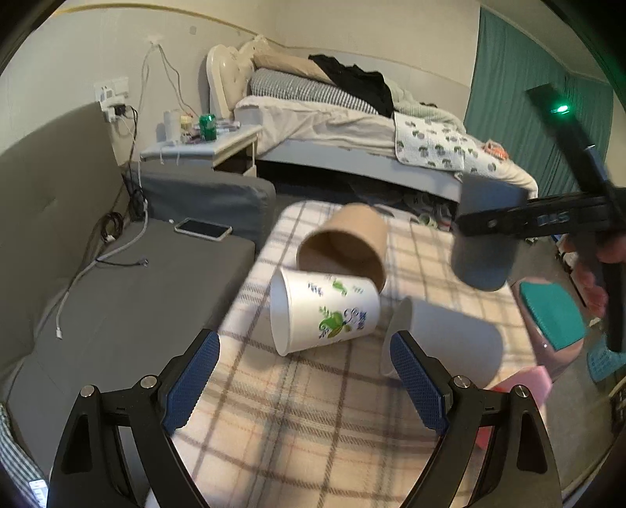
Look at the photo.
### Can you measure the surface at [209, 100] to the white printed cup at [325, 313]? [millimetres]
Roughly 1475 mm

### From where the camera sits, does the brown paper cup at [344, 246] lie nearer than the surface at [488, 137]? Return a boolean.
True

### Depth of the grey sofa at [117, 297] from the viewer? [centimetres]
Roughly 43.6 cm

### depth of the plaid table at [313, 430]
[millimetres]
Roughly 154 mm

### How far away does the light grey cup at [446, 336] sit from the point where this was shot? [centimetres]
Roughly 14.9 cm

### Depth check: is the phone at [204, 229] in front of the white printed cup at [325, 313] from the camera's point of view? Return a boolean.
False

